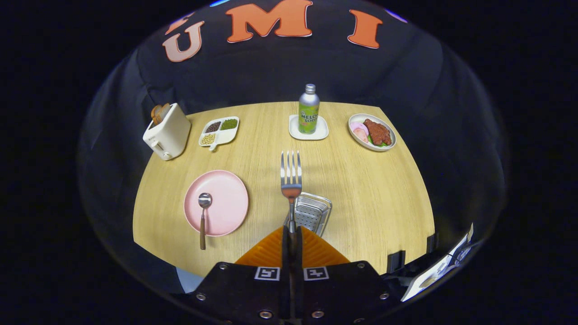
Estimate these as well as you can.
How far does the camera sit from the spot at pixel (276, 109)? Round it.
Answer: 0.58 meters
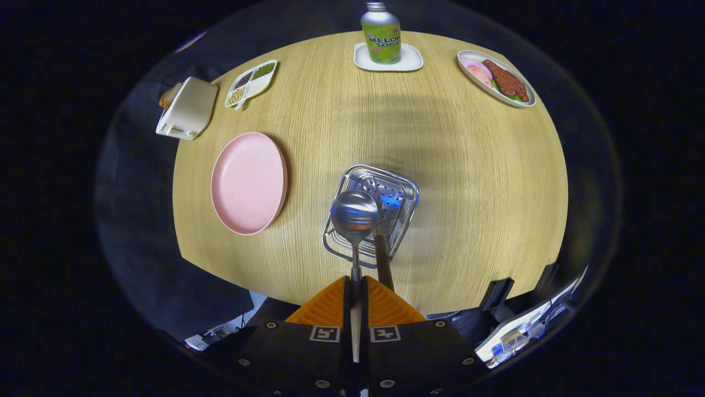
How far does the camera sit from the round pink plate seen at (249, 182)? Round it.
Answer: 0.29 meters
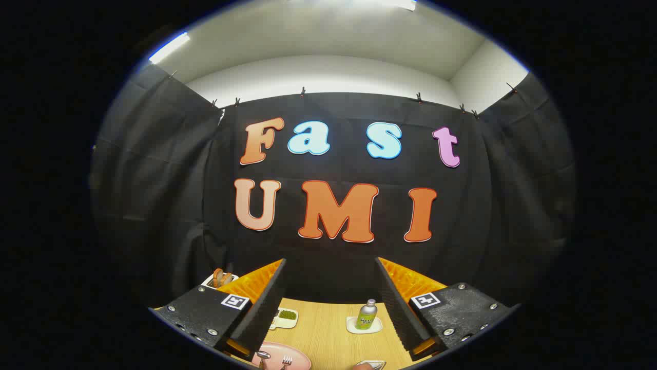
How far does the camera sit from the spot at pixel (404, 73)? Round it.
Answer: 0.93 meters
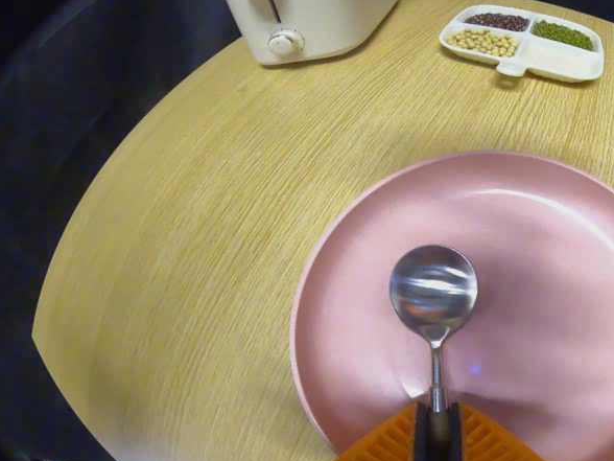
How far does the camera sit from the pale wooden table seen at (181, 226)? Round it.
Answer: 0.26 meters
